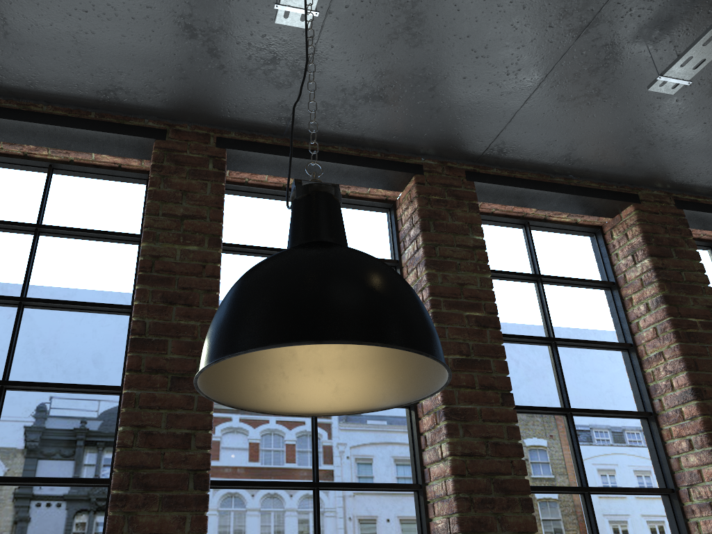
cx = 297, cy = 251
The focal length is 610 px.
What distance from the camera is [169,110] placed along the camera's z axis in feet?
8.76

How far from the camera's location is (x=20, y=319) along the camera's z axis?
2.45 meters

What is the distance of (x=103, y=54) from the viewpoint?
93.8 inches

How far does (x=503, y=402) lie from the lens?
2.46m

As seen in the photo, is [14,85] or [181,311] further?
[14,85]

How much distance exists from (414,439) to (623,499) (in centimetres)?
100

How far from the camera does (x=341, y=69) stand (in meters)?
2.48

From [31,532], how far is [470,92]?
2384 mm

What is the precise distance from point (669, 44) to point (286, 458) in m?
2.21

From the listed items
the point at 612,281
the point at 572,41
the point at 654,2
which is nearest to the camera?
the point at 654,2

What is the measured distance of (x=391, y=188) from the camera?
302 centimetres

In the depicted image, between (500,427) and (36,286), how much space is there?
6.43ft

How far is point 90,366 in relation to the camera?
2429 mm

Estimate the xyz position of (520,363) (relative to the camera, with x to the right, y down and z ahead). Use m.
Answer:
(1.06, 0.53, 2.91)

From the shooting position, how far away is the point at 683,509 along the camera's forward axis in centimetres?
270

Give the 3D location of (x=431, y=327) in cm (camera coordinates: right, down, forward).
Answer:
(26, 15, 120)

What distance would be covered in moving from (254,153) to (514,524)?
5.98 ft

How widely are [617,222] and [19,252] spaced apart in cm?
296

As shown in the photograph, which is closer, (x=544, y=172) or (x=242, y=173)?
(x=242, y=173)

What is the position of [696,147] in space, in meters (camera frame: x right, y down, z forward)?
(1.92, -0.50, 2.96)

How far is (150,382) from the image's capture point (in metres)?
2.17

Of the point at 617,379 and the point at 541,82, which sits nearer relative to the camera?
the point at 541,82

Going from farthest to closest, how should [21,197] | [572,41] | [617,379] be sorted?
[617,379] → [21,197] → [572,41]
